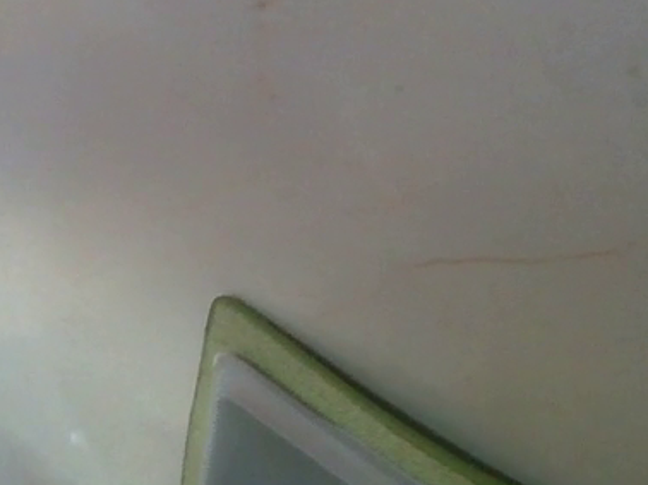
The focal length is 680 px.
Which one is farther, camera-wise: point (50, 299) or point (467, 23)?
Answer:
Point (50, 299).
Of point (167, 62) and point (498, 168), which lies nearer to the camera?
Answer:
Point (498, 168).
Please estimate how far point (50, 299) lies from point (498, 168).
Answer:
Around 4.8 in.
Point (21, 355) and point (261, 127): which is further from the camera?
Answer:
Point (21, 355).
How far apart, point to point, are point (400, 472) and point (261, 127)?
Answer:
Around 2.3 in.
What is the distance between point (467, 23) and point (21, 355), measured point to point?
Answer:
Around 6.1 in.
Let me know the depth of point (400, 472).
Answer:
Around 4.0 in.
